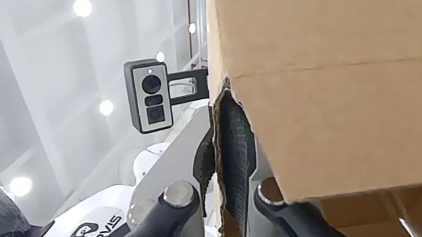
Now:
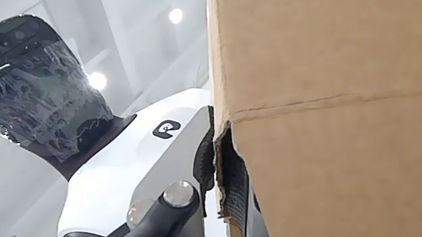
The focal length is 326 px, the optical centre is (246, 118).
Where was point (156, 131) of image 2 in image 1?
[74, 236]
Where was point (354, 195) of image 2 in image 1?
moved
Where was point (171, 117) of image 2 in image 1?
[90, 219]
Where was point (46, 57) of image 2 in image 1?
out of view
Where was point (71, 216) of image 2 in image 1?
out of view
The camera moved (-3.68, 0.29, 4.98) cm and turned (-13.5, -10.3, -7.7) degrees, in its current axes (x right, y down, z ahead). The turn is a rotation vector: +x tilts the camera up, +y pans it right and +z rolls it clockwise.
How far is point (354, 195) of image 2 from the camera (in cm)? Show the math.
In image 1: it moved, so can't triangulate
Estimated depth ≈ 6.8 cm
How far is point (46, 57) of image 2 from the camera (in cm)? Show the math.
In image 1: out of view, so can't triangulate
Estimated depth ≈ 46.8 cm
